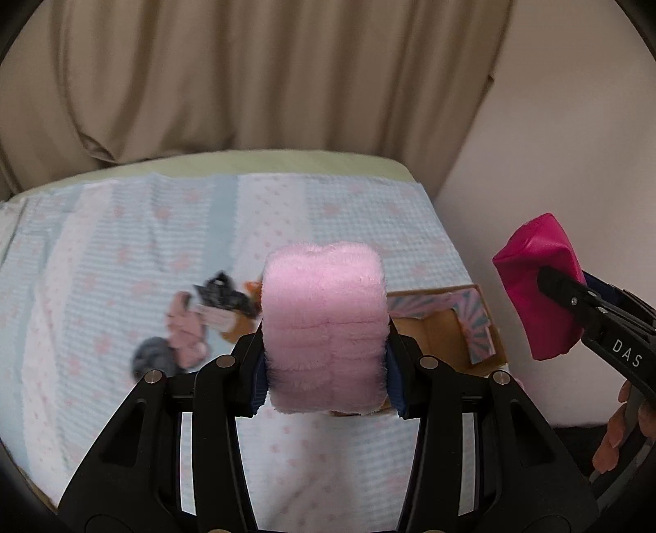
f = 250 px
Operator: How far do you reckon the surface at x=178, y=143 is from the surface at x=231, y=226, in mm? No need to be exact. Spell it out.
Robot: Four hundred one millimetres
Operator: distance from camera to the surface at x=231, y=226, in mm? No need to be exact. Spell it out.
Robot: Five hundred ninety-six millimetres
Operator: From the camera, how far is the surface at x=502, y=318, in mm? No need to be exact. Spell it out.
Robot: Six hundred sixty-four millimetres
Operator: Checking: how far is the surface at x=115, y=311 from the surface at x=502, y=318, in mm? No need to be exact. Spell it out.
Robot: One thousand seventy-eight millimetres
